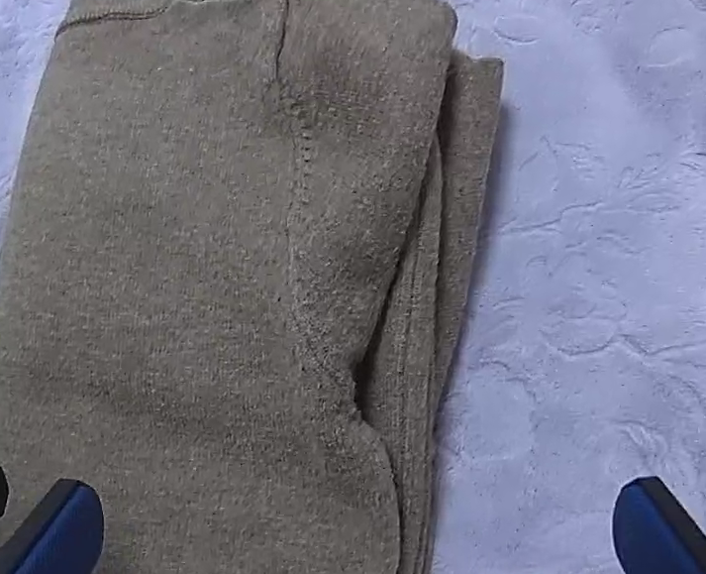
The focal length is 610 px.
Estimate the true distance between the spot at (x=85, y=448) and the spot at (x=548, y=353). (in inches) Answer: 7.4 in
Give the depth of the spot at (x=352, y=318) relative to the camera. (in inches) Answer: 8.5 in
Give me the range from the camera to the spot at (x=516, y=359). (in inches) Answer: 8.2 in
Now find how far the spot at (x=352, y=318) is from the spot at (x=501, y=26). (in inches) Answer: 6.1 in
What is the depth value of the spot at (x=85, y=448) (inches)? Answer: 9.1 in
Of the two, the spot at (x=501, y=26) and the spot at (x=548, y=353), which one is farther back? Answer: the spot at (x=501, y=26)
